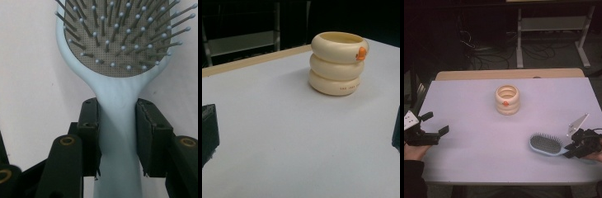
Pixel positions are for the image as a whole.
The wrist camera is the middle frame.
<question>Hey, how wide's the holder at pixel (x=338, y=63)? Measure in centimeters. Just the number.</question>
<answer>9.6</answer>
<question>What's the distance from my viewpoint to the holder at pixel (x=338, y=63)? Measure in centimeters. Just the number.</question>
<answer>30.3</answer>
